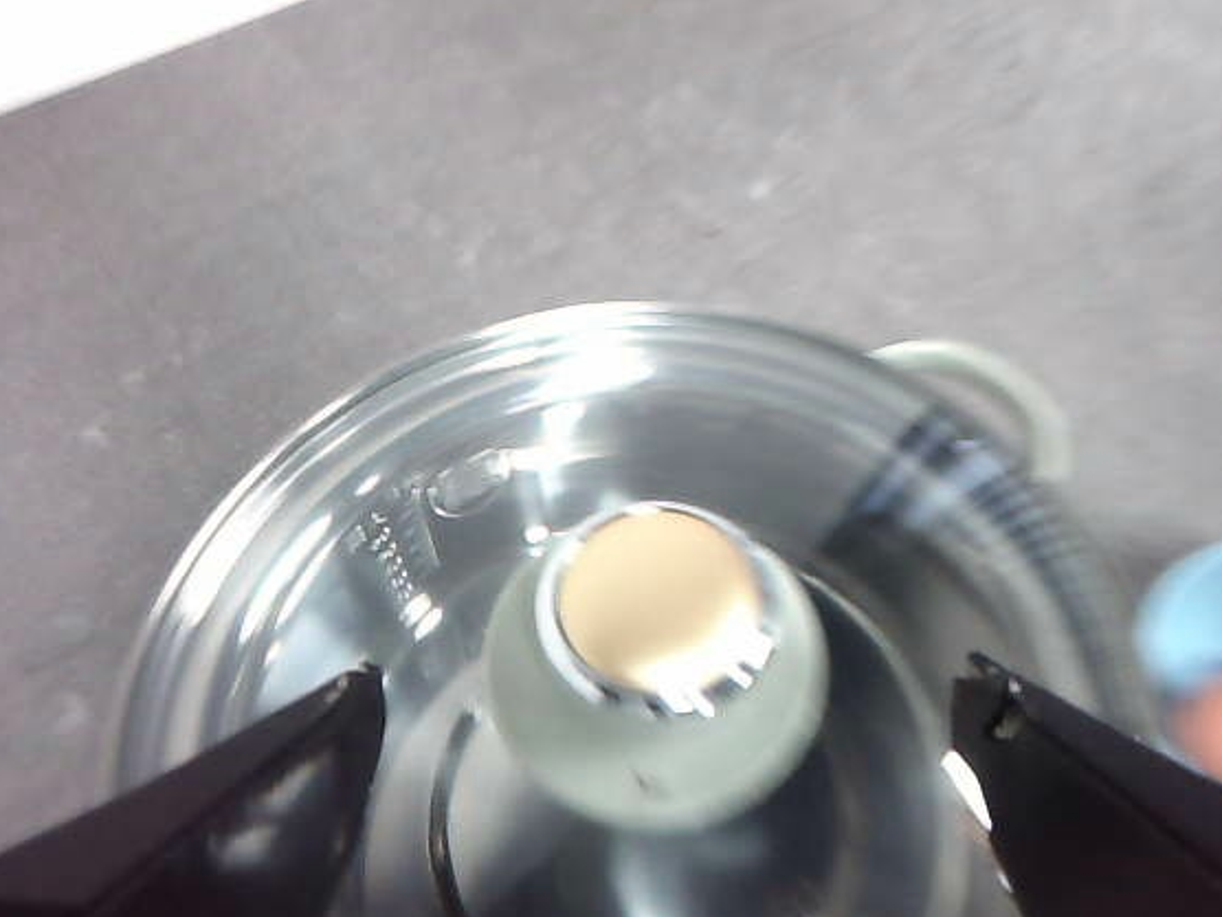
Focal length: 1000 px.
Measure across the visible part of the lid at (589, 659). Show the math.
Actual size ~ 24.3 cm
Edge pixels: (137, 659), (1124, 659)
Size in pixels = 1124 - 137 = 987 px
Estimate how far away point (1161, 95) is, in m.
0.57
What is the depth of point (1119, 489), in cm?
43.3
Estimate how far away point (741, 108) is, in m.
0.55
